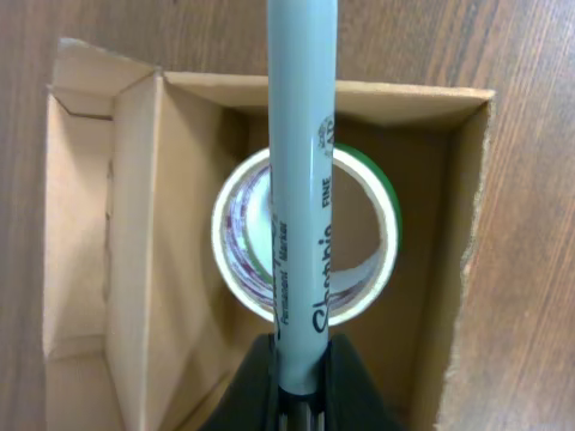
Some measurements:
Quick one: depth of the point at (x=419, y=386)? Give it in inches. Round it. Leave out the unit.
8

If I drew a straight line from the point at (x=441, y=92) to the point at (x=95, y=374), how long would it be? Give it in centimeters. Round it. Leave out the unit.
28

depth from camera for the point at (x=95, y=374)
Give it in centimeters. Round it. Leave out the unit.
27

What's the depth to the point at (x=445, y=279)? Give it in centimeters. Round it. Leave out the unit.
18

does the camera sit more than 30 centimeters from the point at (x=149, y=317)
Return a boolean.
false

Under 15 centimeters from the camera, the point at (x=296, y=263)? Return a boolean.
true

